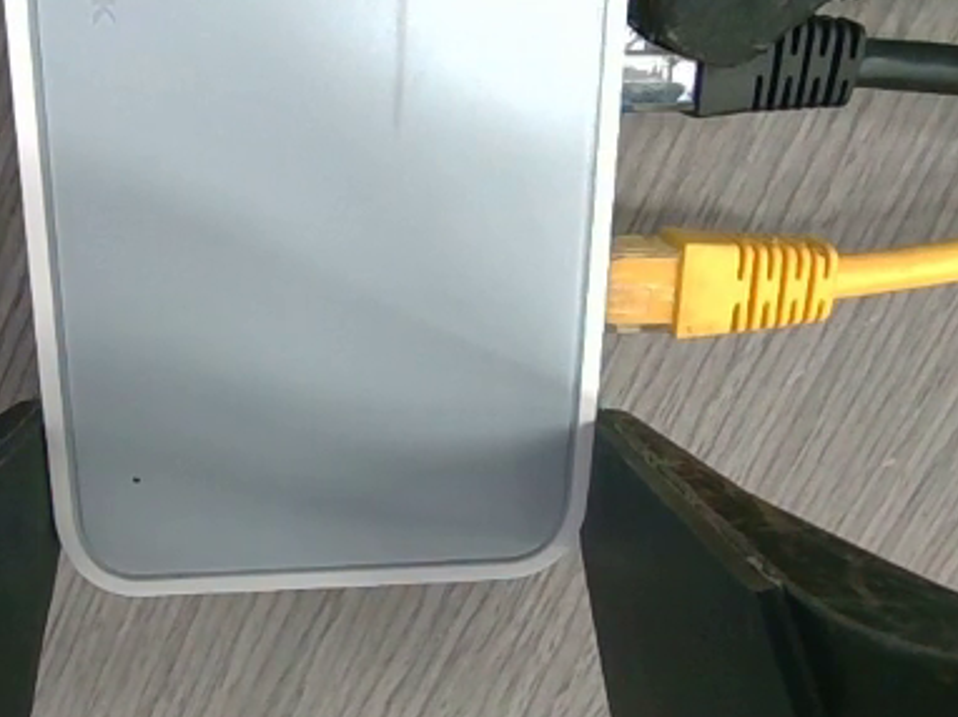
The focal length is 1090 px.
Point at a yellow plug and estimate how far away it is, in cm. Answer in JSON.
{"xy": [700, 282], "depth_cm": 14.1}
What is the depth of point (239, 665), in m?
0.17
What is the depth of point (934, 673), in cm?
6.0
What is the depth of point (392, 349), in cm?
13.2
